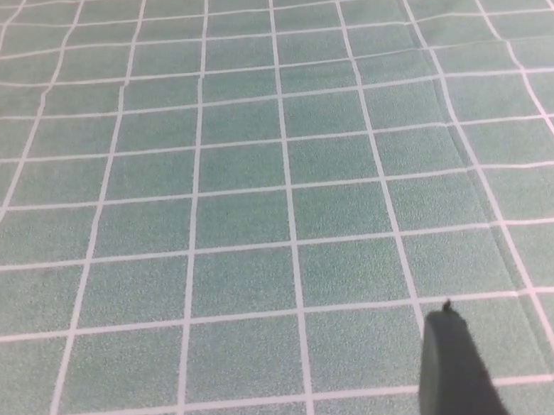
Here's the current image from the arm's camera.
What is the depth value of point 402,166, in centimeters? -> About 32.5 centimeters.
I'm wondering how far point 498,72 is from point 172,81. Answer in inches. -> ~7.9 inches
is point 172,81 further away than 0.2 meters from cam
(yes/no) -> yes
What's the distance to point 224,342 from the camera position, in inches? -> Maybe 10.2 inches.
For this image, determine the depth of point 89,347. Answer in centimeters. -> About 26.7 centimeters from the camera.
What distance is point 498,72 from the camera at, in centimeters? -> Its depth is about 37.6 centimeters.
